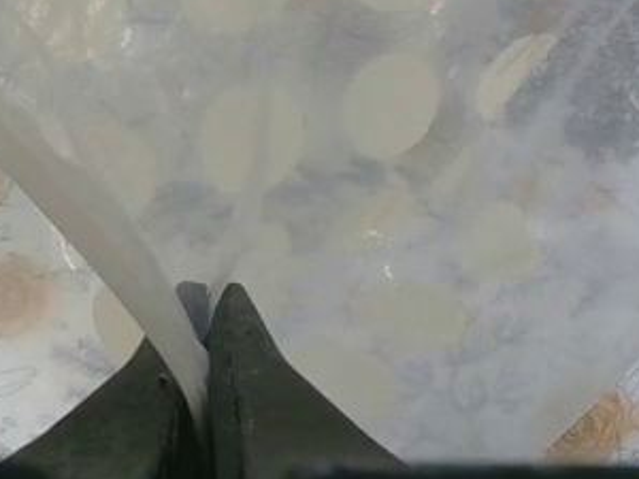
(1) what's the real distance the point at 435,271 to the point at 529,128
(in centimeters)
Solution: My estimate is 5.8 centimetres.
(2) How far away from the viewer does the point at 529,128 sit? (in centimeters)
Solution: Its depth is about 31.2 centimetres.
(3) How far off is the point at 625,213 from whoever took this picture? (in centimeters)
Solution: Somewhere near 33.7 centimetres.
